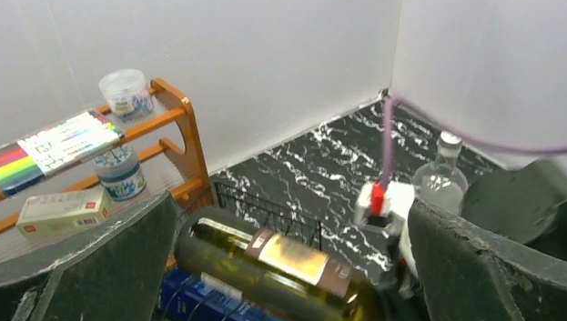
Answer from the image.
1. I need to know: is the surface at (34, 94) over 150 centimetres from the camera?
no
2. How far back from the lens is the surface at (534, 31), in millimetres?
737 millimetres
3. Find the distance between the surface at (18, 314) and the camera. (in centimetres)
6.7 centimetres
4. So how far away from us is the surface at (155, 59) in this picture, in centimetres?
73.4 centimetres
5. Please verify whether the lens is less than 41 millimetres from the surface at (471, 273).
no
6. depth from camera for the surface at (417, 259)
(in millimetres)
135 millimetres
